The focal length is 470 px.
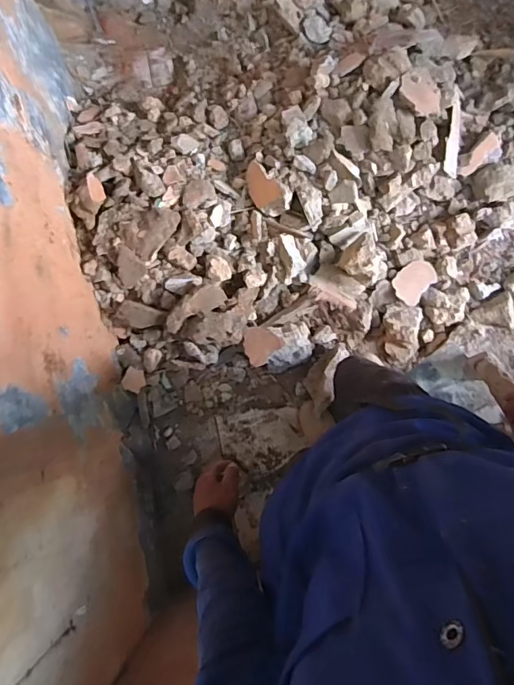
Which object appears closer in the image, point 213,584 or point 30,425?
point 213,584

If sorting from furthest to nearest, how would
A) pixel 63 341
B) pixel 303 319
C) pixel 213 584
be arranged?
pixel 303 319 > pixel 63 341 > pixel 213 584

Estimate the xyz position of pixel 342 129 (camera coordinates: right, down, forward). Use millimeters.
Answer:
(249, -624, 1311)

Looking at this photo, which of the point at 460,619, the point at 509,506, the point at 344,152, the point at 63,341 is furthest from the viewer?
the point at 344,152

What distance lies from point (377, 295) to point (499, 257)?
0.423 meters

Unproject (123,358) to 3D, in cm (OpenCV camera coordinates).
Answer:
(-40.3, 4.1, 141.4)

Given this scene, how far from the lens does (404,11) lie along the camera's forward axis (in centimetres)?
154.7

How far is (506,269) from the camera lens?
1465 mm

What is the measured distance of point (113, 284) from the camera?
1.326 metres

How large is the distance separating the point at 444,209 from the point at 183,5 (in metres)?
1.201

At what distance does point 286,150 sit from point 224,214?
0.860ft

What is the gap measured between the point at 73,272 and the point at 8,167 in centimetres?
30.3

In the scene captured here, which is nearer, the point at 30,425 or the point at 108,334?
the point at 30,425

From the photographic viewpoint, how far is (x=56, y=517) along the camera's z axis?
889 millimetres

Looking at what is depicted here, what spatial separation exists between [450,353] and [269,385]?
0.565 meters

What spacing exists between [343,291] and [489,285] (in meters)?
0.466

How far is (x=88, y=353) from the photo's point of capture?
47.52 inches

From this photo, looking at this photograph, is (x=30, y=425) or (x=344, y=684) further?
(x=30, y=425)

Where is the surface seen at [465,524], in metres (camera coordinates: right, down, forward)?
(0.124, 0.107, 0.290)

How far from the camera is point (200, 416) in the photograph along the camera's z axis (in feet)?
4.921

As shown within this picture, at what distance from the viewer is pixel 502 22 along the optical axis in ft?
5.256

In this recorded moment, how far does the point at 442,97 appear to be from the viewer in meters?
1.295

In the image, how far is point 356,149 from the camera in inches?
51.82
